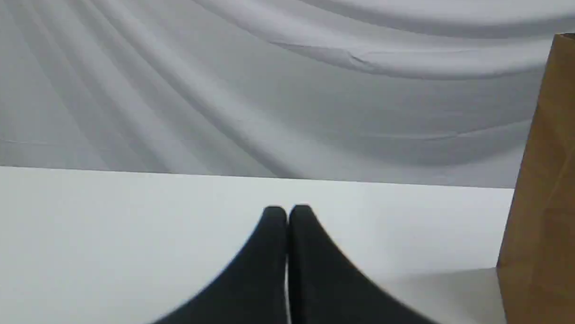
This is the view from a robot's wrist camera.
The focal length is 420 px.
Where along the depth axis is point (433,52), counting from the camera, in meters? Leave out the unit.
1.156

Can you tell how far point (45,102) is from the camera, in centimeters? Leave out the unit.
108.9

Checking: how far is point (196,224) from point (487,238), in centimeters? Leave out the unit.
39.2

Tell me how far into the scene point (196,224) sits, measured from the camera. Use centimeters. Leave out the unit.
58.4

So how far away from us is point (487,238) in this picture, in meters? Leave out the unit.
0.585

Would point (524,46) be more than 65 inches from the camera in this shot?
no

